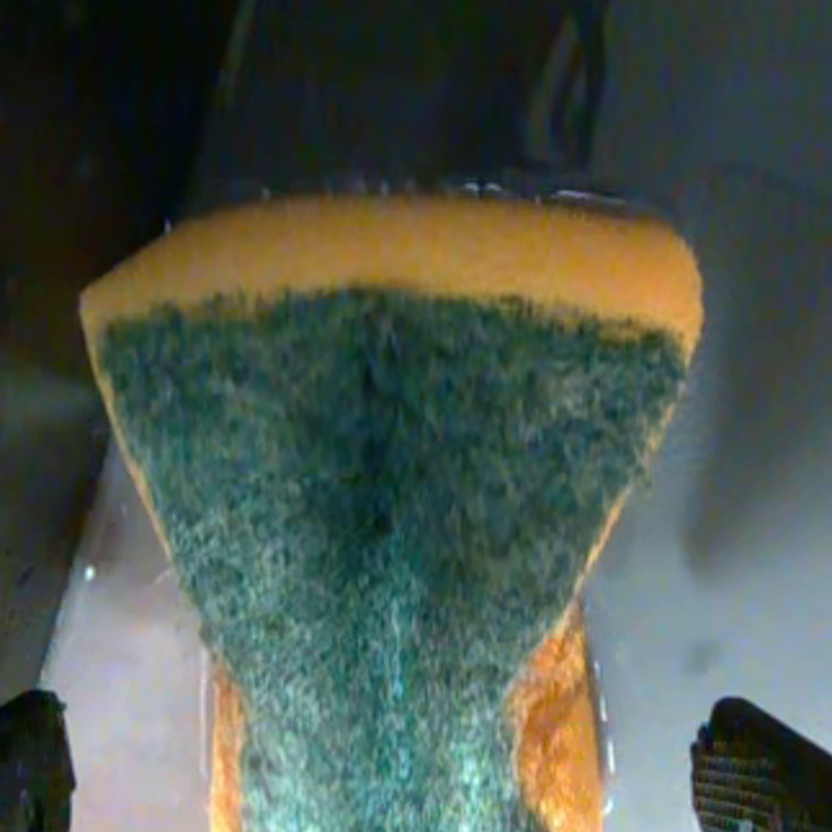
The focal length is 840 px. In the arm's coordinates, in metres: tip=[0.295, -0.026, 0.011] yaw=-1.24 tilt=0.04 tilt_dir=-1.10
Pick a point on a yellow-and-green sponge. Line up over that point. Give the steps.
Yellow-and-green sponge: at (392, 519)
Spot straight below the gripper: (376, 740)
Gap right in the image ~ 0.001 m
Gap up in the image ~ 0.036 m
Image right, in the arm's axes = (cos(yaw), sin(yaw)) = (cos(-1.24), sin(-1.24)) = (0.325, -0.946)
Image up, in the arm's axes = (-sin(yaw), cos(yaw)) = (0.946, 0.325)
Move = gap right * image right + gap up * image up = 0.001 * (0.325, -0.946) + 0.036 * (0.946, 0.325) = (0.034, 0.011) m
Goal = tip + move = (0.295, -0.026) + (0.034, 0.011) = (0.329, -0.015) m
Distance to move = sqrt(0.034**2 + 0.011**2) = 0.036 m
Lined up before the move (within 0.02 m)? 0.036 >= 0.02, so no
